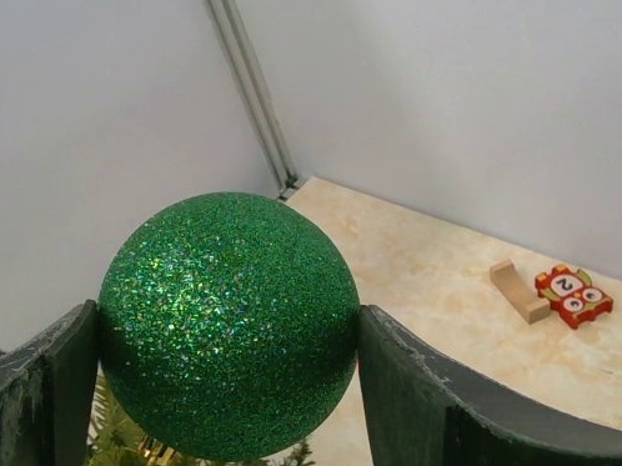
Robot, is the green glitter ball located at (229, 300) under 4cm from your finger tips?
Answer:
yes
